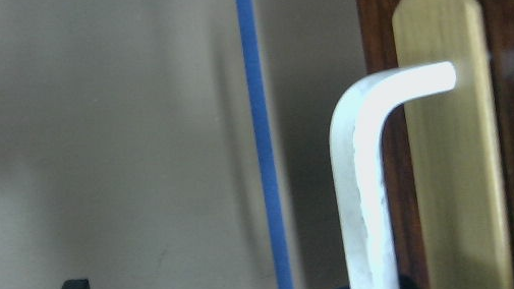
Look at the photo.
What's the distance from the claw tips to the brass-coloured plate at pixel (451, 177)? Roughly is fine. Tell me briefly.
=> Estimated at 8 centimeters.
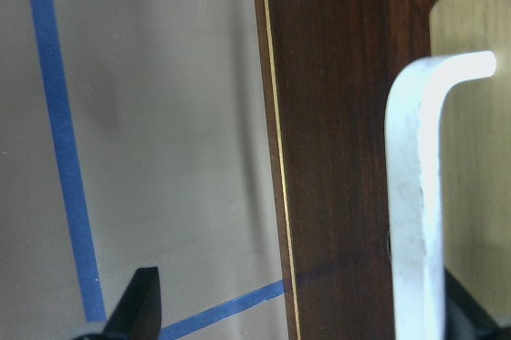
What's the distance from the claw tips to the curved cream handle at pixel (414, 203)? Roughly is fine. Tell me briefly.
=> Estimated at 6 centimeters.
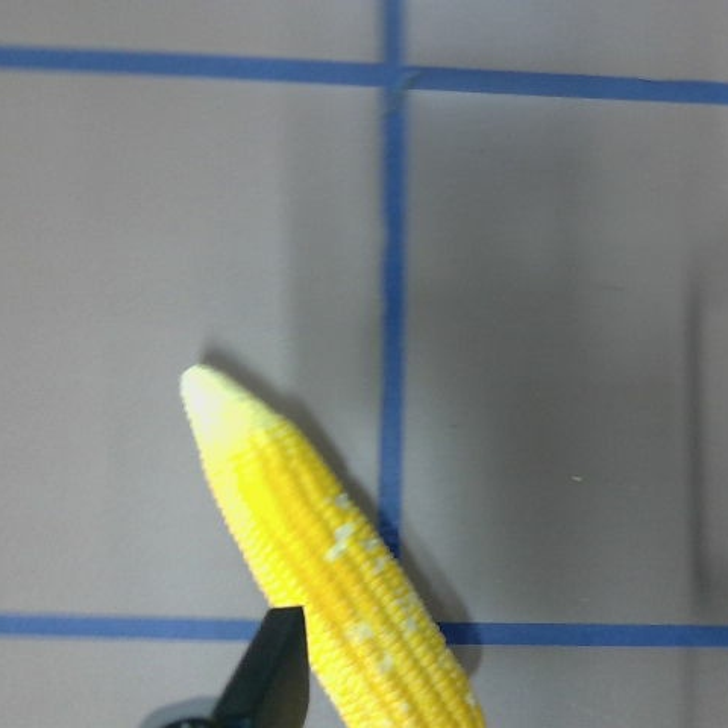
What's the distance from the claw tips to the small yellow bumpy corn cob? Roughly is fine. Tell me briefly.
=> Estimated at 15 centimeters.
